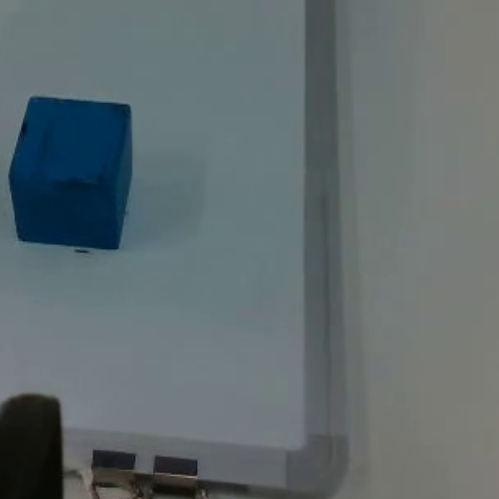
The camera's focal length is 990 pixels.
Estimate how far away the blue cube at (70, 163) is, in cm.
45.8
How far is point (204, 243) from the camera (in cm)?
46.3
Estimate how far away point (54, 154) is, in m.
0.437
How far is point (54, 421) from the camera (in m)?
0.109
